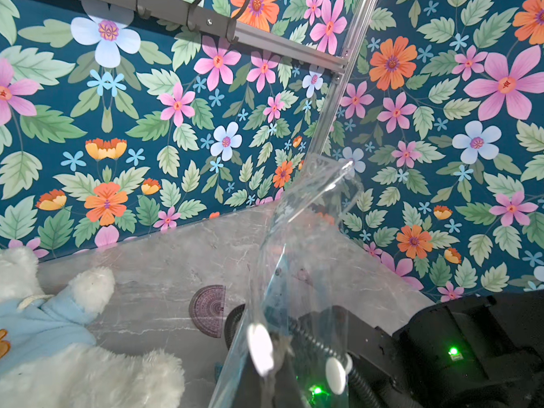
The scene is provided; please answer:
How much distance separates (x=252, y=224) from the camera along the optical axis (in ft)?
2.353

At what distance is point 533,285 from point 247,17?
798mm

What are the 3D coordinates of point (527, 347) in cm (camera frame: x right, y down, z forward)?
(16.1, 8.5, 17.7)

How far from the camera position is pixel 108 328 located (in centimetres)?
40.1

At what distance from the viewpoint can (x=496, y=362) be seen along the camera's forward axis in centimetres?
17.8

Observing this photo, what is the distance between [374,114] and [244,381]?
79.7cm

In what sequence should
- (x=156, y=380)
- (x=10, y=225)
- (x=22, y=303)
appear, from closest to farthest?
(x=156, y=380) < (x=22, y=303) < (x=10, y=225)

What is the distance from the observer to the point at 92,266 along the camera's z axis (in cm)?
47.3

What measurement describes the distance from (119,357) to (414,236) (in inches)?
28.34

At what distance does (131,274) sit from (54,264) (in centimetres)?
11.8

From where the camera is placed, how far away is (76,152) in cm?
42.6

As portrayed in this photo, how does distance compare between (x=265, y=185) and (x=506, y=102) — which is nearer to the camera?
(x=506, y=102)

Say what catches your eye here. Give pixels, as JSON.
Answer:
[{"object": "separate clear plastic cover", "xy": [288, 266]}]

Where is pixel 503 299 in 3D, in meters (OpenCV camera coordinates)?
(0.173, 0.066, 0.207)

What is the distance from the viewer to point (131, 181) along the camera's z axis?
51.4 centimetres

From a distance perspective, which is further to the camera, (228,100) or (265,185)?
(265,185)

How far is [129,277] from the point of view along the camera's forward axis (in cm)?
47.8

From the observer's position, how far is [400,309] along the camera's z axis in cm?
62.3
